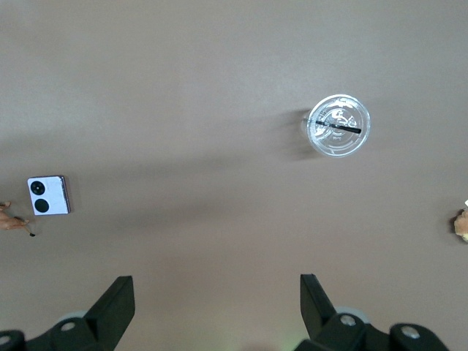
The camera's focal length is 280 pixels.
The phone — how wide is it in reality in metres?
About 0.080 m

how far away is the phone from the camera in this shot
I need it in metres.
About 0.606 m

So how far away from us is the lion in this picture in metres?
About 0.605 m

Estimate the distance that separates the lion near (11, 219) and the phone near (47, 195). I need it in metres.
About 0.093 m

